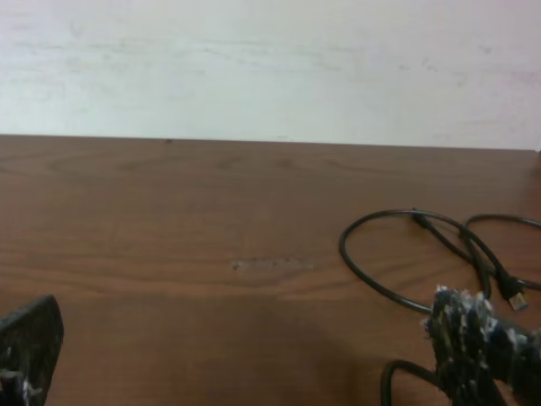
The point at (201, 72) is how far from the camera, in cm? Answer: I'd say 54.7 centimeters.
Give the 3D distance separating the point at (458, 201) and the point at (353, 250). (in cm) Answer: Around 20.2 centimeters, point to point.
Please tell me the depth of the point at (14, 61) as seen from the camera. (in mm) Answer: Estimated at 506 millimeters.
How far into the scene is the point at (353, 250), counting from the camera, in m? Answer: Roughly 0.393 meters from the viewpoint.
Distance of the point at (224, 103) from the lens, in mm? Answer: The depth is 576 millimeters.
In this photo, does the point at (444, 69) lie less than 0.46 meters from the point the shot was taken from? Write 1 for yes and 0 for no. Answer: 0
